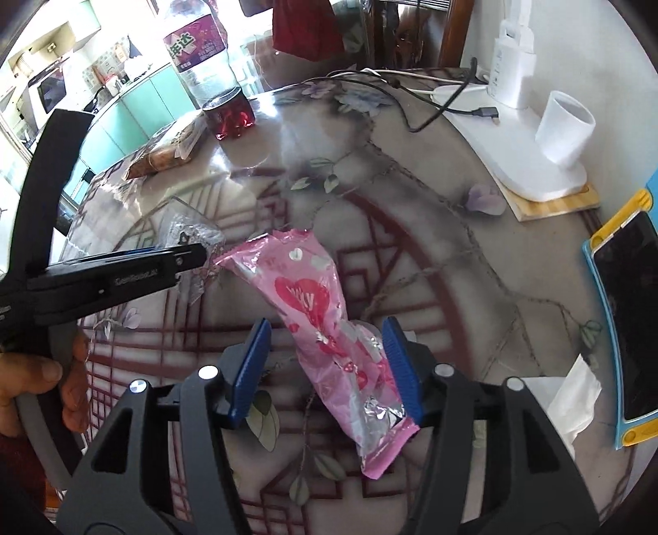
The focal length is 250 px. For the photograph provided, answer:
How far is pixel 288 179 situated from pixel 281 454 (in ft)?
0.764

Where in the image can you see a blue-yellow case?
(625, 329)

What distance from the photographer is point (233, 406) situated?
0.062m

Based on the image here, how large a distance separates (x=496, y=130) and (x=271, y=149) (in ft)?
0.834

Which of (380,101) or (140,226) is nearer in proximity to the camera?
(140,226)

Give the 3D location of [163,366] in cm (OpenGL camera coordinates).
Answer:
(-13.9, -9.2, -16.7)

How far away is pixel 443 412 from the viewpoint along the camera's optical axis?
5.4 cm

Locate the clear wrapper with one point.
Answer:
(193, 235)

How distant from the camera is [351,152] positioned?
241 millimetres

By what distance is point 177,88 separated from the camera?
1.665 meters

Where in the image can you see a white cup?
[566,128]

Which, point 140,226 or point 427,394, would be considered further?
point 140,226

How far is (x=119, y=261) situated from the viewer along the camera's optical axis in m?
0.086

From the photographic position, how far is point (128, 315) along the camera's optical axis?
0.199 m

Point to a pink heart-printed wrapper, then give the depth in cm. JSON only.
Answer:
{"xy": [313, 301], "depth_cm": 11.3}

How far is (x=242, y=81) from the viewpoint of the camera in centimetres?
74.3

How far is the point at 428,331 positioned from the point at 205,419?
0.139 m

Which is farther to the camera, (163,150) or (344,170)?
(163,150)

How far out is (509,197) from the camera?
181mm

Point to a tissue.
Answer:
(572, 395)

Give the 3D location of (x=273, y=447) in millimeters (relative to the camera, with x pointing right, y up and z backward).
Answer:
(-36, -125, -129)
